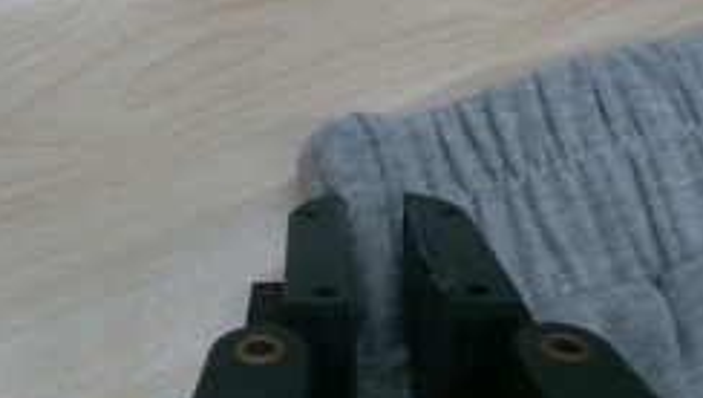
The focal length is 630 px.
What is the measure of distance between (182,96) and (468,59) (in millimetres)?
63

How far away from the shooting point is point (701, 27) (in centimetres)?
15.6

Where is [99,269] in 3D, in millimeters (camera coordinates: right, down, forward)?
(-46, 13, 112)

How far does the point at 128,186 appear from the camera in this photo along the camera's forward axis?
0.388 feet

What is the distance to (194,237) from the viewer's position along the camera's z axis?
117mm

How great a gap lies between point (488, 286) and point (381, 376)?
25 mm

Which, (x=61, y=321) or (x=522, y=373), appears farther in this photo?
(x=61, y=321)

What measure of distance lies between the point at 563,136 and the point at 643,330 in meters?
0.038

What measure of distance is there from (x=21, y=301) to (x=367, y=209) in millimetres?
63

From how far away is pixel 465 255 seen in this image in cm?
8.4

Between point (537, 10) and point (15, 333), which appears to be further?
point (537, 10)

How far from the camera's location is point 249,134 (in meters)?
0.126

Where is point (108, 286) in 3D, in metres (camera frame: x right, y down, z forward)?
(-0.044, 0.016, 0.111)

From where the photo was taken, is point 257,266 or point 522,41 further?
point 522,41

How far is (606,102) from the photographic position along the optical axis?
125 millimetres

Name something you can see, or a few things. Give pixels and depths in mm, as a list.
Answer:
- stretchy waistband (638, 134): 122 mm

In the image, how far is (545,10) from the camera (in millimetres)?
151

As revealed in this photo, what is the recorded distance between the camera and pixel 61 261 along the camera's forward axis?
111 mm
